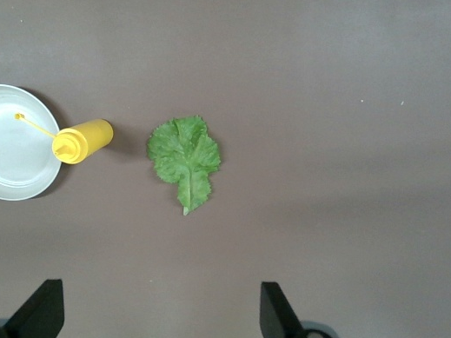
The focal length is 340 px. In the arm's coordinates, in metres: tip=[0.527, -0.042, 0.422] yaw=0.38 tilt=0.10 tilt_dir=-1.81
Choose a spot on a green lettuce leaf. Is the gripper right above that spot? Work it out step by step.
Green lettuce leaf: pixel (182, 150)
Going straight down, the gripper lands at: (191, 155)
Offset right in the picture ≈ -0.017 m
Offset up in the picture ≈ 0.009 m
Picture right, in the arm's axes = (cos(yaw), sin(yaw)) = (cos(0.38), sin(0.38)) = (0.929, 0.371)
Picture up, in the arm's axes = (-sin(yaw), cos(yaw)) = (-0.371, 0.929)
Move = offset right * picture right + offset up * picture up = -0.017 * (0.929, 0.371) + 0.009 * (-0.371, 0.929) = (-0.019, 0.002) m
New position = tip + move = (0.527, -0.042) + (-0.019, 0.002) = (0.508, -0.040) m
Length of the move = sqrt((-0.019)^2 + 0.002^2) = 0.019 m
Lined up (within 0.02 m)? 0.019 < 0.02, so yes
